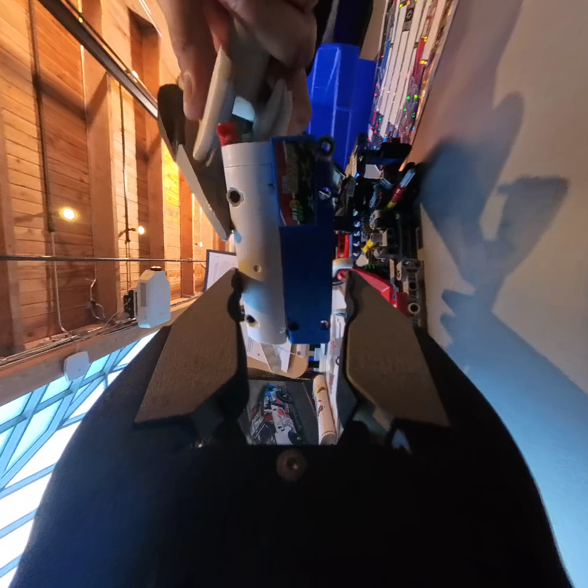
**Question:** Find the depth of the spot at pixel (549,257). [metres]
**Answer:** Roughly 0.088 metres from the viewpoint.

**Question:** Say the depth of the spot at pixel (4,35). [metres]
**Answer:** I'd estimate 2.223 metres.

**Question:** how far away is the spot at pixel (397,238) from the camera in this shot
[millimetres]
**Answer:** The camera is 196 millimetres from the spot at pixel (397,238).

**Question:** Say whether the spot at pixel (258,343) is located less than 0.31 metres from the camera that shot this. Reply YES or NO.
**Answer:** NO.

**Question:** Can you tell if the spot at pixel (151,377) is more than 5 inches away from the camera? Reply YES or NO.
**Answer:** NO.

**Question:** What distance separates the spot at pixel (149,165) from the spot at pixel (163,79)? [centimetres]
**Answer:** About 194.7 centimetres.

